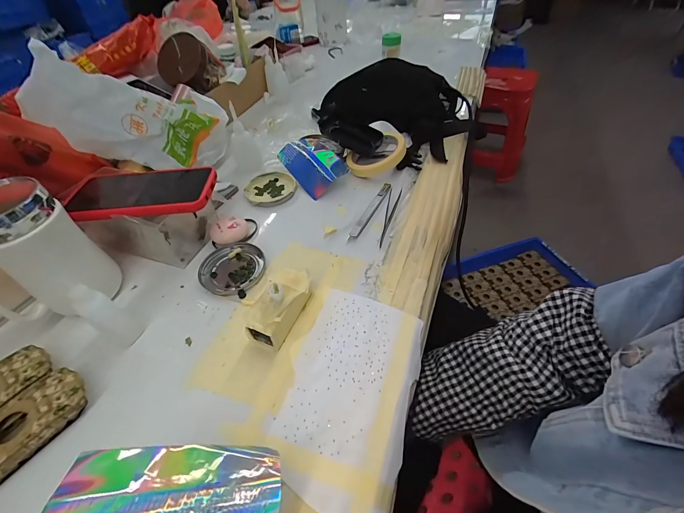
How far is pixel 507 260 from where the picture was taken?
4.384 ft

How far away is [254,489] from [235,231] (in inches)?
11.56

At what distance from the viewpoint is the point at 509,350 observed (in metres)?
0.365

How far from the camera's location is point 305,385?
0.934 ft

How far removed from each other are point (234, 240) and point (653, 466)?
0.421 metres

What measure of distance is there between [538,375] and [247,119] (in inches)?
31.70

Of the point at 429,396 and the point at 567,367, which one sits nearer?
the point at 567,367

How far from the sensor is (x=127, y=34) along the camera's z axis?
23.03 inches

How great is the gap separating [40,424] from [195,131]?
0.413m

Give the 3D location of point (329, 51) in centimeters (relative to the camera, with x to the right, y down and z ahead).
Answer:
(-4.3, -71.5, 107.7)

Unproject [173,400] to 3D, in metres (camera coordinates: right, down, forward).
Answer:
(-0.155, 0.133, 0.284)

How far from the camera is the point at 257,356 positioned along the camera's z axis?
12.05 inches

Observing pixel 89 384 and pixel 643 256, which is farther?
pixel 643 256

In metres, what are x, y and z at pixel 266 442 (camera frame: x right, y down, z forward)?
(-0.062, 0.153, 0.253)

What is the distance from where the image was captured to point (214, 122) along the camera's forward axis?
1.663 ft

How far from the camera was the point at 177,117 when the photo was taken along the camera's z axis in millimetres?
447

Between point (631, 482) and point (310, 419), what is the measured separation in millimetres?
219

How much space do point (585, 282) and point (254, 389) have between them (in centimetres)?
135.0

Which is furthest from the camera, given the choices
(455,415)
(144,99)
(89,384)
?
(144,99)

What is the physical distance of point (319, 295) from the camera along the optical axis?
349mm

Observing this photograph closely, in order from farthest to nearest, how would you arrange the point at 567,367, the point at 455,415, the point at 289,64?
the point at 289,64 → the point at 455,415 → the point at 567,367

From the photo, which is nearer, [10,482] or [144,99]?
[10,482]

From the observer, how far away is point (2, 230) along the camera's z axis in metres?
0.272
